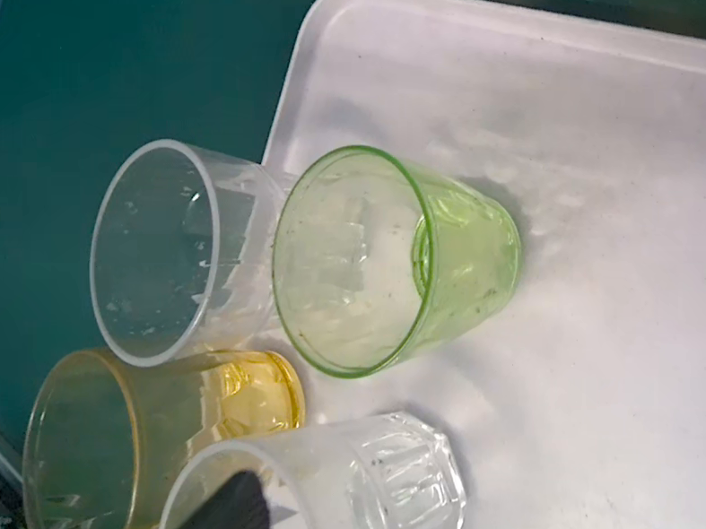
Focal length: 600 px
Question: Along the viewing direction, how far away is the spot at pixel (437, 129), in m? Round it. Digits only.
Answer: 0.29

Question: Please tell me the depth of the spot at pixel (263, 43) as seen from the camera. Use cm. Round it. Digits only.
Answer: 38

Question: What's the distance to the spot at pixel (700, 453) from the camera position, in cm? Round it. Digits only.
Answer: 21

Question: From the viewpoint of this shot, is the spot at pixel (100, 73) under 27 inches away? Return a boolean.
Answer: true

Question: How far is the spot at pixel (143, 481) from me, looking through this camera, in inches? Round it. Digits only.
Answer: 11

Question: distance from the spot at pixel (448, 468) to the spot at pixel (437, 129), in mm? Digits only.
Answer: 143

